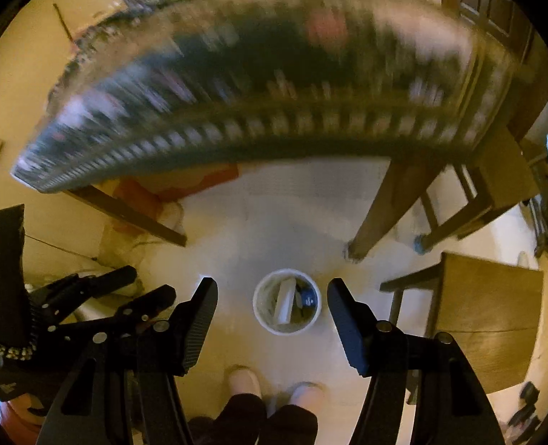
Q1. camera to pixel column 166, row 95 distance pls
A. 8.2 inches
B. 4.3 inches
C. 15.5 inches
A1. B.

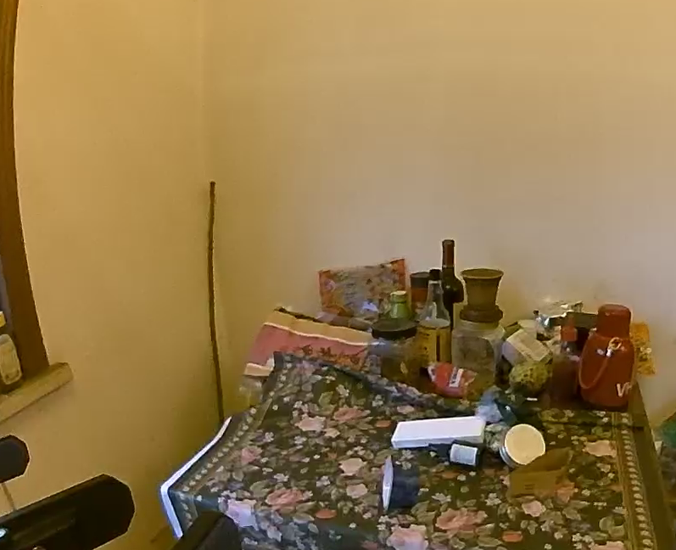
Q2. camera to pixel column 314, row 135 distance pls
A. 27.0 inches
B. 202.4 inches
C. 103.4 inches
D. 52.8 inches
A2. D.

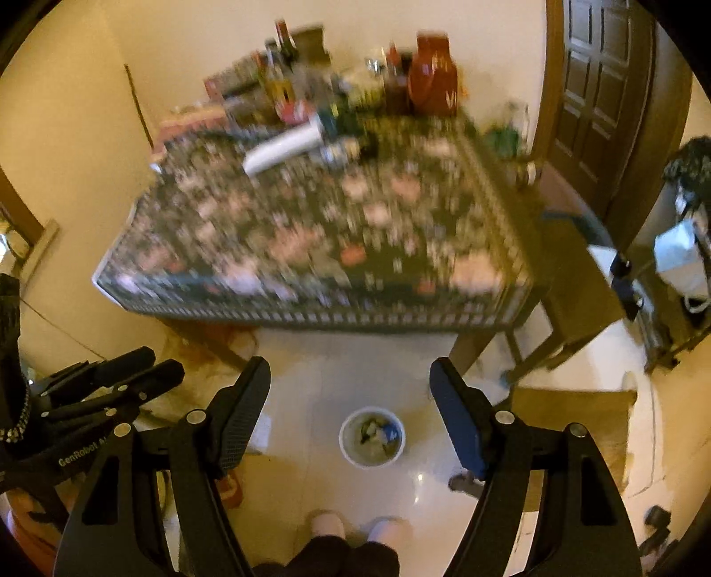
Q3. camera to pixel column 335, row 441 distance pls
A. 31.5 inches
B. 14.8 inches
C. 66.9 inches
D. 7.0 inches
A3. A.

